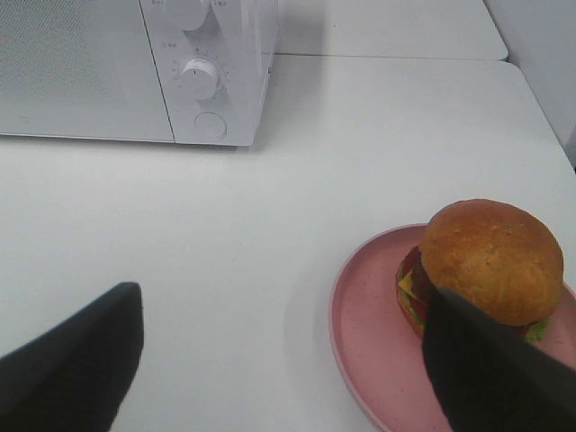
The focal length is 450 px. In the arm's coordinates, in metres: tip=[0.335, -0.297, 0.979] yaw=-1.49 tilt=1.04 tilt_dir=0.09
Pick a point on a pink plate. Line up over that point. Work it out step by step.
Pink plate: at (365, 332)
Spot straight below the gripper: below the image
Error right in the image ~ 0.067 m
Error up in the image ~ 0.097 m
Image right, in the arm's axes = (cos(yaw), sin(yaw)) = (cos(-1.49), sin(-1.49)) = (0.081, -0.997)
Image up, in the arm's axes = (-sin(yaw), cos(yaw)) = (0.997, 0.081)
Move = error right * image right + error up * image up = 0.067 * (0.081, -0.997) + 0.097 * (0.997, 0.081) = (0.102, -0.059) m
Target = tip + move = (0.335, -0.297) + (0.102, -0.059) = (0.437, -0.356) m
Distance to move = sqrt(0.102**2 + (-0.059)**2) = 0.118 m
Lined up before the move (within 0.02 m)? 0.118 >= 0.02, so no
